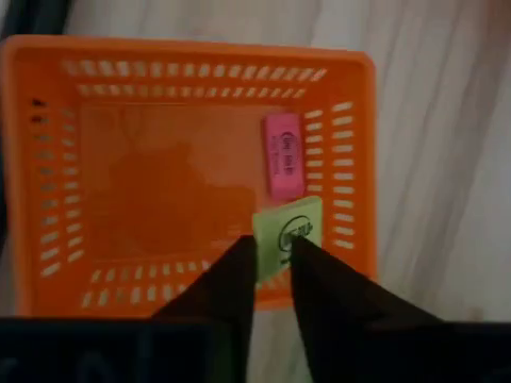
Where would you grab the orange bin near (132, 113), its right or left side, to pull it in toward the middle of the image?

right

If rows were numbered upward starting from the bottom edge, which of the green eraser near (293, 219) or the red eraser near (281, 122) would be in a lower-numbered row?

the green eraser

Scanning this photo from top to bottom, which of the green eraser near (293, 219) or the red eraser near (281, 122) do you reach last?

the green eraser

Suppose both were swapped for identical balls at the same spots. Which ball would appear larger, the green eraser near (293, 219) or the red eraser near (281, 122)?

the green eraser

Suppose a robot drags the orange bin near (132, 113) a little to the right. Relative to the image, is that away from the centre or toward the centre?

toward the centre

